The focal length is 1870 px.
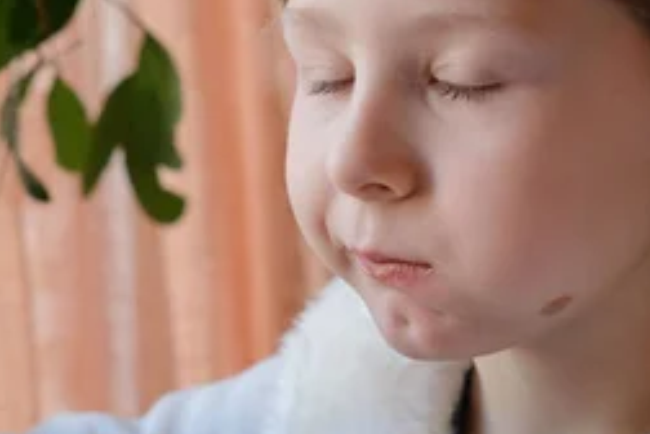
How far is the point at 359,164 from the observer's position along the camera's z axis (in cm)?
88

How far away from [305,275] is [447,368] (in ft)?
3.72

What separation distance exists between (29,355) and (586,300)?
1.12 metres

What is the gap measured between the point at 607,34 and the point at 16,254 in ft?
3.73

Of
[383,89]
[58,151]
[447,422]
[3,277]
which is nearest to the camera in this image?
[383,89]

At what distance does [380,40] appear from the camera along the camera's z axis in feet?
2.91

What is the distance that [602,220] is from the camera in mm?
939

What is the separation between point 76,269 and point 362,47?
4.01ft

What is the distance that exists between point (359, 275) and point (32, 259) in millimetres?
1126

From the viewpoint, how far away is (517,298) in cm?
93

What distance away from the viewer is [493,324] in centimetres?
95

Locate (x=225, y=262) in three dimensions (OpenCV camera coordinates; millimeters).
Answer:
(-120, 54, 2250)

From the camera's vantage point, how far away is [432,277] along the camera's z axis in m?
0.92

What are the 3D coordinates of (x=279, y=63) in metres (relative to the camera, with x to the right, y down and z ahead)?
(-0.05, -0.18, 2.22)

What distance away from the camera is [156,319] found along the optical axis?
2167 millimetres

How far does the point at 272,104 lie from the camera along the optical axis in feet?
7.33

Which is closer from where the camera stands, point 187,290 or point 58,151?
point 58,151

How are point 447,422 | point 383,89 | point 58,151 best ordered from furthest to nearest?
point 58,151 → point 447,422 → point 383,89

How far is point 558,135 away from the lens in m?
0.90

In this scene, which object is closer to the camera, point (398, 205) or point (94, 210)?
point (398, 205)

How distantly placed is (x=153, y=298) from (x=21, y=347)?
23 centimetres

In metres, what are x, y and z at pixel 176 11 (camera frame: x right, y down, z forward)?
(-0.17, -0.24, 2.16)

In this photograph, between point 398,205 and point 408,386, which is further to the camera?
point 408,386
